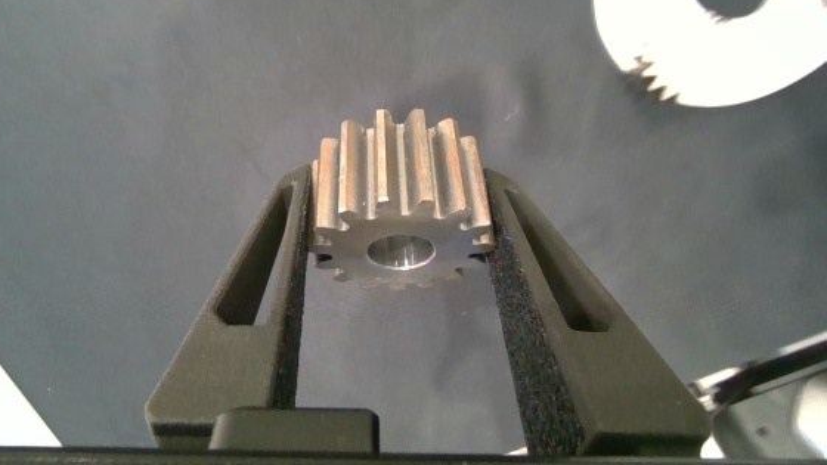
Input: Grasp planning: width of the silvery toothed metal gear at x=402, y=220?
[A] 6.2 centimeters [B] 3.8 centimeters
Output: [B]
Input: Camera-to-silvery toothed metal gear at x=402, y=220 range?
[A] 5.1 centimeters [B] 21.2 centimeters [C] 10.4 centimeters [D] 43.4 centimeters
Output: [C]
